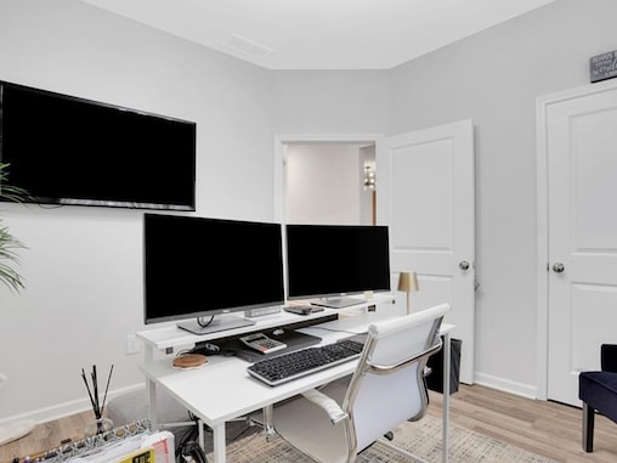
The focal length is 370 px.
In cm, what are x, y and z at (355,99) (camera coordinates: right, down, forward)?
(45, -125, 349)

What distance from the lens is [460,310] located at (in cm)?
281

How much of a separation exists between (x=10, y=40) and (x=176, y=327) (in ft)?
6.99

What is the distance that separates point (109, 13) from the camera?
8.98 ft

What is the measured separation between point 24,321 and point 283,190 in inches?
88.2

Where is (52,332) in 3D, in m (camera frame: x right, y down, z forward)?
(-1.63, 0.65, 2.46)

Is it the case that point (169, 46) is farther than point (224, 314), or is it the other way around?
point (169, 46)

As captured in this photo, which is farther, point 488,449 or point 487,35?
point 487,35

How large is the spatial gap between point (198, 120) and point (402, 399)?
266 cm

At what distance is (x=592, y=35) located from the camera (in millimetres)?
2314

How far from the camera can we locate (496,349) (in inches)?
107

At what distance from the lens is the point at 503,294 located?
2695mm

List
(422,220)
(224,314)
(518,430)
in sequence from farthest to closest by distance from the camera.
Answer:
1. (422,220)
2. (518,430)
3. (224,314)

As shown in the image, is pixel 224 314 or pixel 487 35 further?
pixel 487 35

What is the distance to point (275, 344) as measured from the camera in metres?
1.59

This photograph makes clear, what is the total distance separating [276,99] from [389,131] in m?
1.13

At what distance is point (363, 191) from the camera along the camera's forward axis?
6.01 meters

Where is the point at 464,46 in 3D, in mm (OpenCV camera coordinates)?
(1268, -1492, 2946)

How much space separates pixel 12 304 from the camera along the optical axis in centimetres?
233

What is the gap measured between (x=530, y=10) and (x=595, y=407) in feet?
8.57

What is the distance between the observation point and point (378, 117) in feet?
11.4

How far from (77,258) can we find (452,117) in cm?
300

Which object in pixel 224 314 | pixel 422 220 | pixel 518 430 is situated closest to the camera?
pixel 224 314
